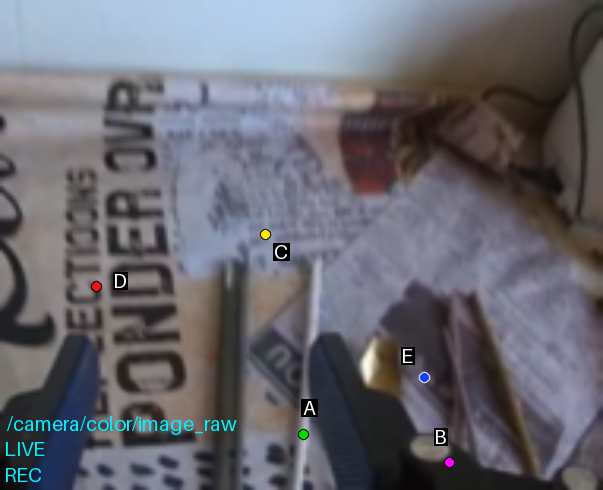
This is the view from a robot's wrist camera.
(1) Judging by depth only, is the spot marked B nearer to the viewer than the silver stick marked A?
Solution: Yes
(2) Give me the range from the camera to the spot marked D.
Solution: Approximately 12.2 inches
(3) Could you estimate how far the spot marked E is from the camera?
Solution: Approximately 13.2 inches
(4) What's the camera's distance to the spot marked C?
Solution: Approximately 14.7 inches
